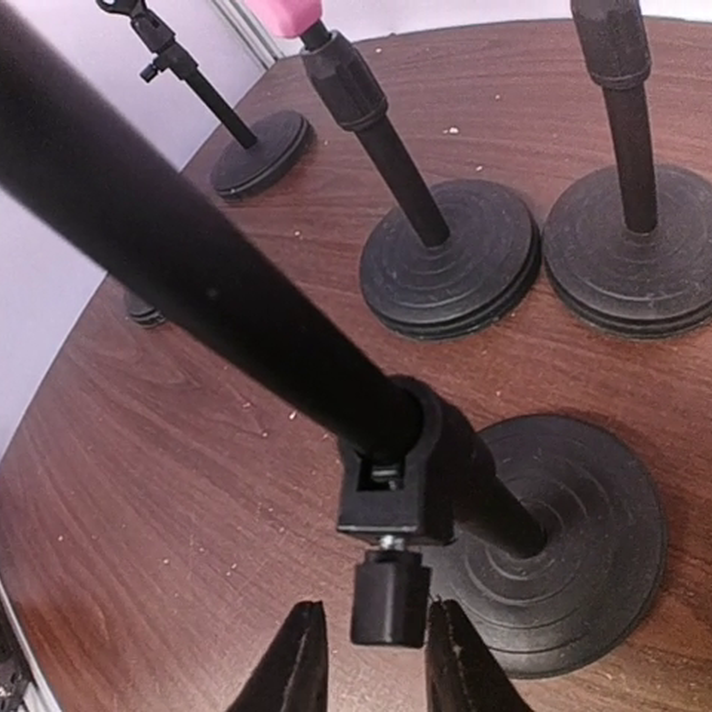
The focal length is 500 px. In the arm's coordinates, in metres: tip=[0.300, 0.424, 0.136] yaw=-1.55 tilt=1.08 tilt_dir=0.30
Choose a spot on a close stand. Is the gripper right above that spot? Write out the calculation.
Close stand: pixel (155, 223)
Going straight down, the gripper lands at: (375, 621)
Error right in the image ~ 0.017 m, after correcting for the viewing angle (in raw pixels, the point is left of the landing spot)
Error up in the image ~ 0.029 m
Image right, in the arm's axes = (cos(yaw), sin(yaw)) = (cos(-1.55), sin(-1.55)) = (0.021, -1.000)
Image up, in the arm's axes = (-sin(yaw), cos(yaw)) = (1.000, 0.021)
Move = error right * image right + error up * image up = 0.017 * (0.021, -1.000) + 0.029 * (1.000, 0.021) = (0.029, -0.016) m
Goal = tip + move = (0.300, 0.424) + (0.029, -0.016) = (0.329, 0.408) m
Distance to move = sqrt(0.029**2 + (-0.016)**2) = 0.033 m
Lined up (within 0.02 m)? 0.033 >= 0.02, so no
